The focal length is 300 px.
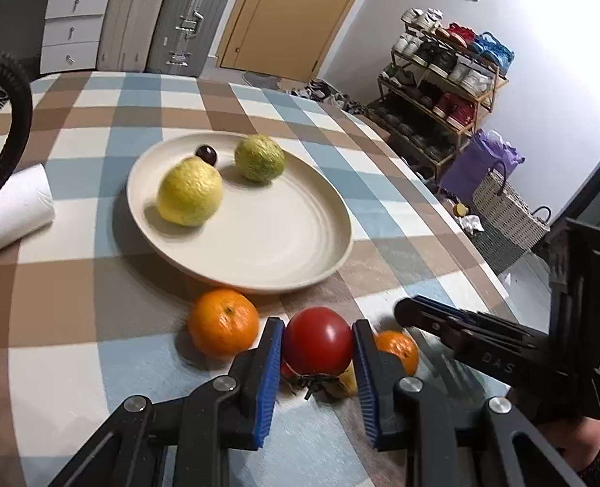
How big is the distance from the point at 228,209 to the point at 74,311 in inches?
6.12

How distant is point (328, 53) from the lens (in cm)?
222.6

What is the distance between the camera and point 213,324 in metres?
0.152

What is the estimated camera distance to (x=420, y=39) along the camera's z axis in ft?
4.284

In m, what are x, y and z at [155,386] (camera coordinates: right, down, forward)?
(-0.084, 0.080, 0.142)

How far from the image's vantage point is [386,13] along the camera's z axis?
5.713 ft

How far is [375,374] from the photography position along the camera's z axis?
8.4 cm

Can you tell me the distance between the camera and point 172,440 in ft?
0.215

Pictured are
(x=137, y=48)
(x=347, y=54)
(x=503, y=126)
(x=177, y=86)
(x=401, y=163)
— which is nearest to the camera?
(x=177, y=86)

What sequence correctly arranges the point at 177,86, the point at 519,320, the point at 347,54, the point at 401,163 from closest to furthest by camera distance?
the point at 519,320
the point at 177,86
the point at 401,163
the point at 347,54

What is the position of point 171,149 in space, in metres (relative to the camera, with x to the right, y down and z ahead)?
(-0.124, -0.090, 0.259)

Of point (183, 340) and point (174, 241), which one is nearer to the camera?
point (183, 340)

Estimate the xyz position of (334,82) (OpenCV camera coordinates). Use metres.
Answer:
(0.283, -1.387, 2.301)

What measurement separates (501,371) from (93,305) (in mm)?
253

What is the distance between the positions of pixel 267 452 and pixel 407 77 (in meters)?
1.885

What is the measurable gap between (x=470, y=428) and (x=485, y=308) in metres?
0.321

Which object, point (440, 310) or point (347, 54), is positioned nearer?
point (440, 310)

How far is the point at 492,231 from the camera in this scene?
0.975 meters

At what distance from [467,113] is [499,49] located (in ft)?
1.472

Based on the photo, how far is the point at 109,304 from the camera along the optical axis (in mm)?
162

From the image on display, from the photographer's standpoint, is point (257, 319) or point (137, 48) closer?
point (257, 319)

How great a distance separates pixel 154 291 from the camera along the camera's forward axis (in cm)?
18.3

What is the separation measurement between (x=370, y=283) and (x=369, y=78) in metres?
2.217
